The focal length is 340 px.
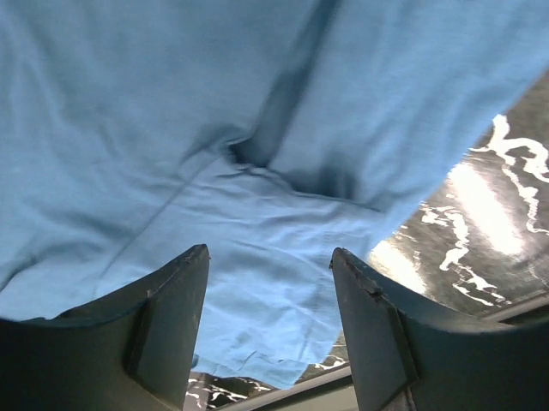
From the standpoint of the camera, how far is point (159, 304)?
8.8 centimetres

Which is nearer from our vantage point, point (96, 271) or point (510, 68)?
point (510, 68)

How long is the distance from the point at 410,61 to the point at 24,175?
8.09 inches

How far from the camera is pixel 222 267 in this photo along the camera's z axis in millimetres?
202

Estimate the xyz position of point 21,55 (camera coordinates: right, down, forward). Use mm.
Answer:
(-112, -68, 145)

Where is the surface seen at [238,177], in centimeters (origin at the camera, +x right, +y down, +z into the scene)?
(-1.8, -1.5, 16.3)

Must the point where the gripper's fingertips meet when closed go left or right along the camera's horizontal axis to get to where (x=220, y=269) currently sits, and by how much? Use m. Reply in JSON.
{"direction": "left", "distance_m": 0.031}

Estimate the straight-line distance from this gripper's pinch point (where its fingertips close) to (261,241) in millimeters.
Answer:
44

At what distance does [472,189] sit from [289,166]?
10.6cm

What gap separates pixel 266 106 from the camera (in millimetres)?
156

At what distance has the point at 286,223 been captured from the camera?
0.18m

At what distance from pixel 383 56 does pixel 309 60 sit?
3.2cm

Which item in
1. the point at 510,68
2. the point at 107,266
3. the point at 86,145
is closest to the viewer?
the point at 510,68

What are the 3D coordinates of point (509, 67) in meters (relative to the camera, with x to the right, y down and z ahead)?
(0.103, -0.062, 0.145)

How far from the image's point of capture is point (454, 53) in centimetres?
14.1

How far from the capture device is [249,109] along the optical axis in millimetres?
157

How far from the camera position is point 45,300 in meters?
0.23

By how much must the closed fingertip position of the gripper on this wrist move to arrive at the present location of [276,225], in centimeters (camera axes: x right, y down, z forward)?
(0.2, -1.0, 3.4)

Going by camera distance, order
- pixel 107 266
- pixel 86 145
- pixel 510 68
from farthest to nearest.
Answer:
pixel 107 266, pixel 86 145, pixel 510 68

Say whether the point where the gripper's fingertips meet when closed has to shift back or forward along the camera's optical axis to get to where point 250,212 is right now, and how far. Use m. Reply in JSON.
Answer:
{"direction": "forward", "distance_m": 0.030}

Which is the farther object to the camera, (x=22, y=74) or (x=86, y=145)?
(x=86, y=145)

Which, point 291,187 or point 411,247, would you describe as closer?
point 291,187

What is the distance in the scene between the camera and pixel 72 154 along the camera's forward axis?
0.18m

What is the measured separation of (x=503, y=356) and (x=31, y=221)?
9.45 inches

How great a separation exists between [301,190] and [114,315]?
0.386ft

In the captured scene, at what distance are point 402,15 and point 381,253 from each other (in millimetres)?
139

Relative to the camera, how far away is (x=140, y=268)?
7.67 inches
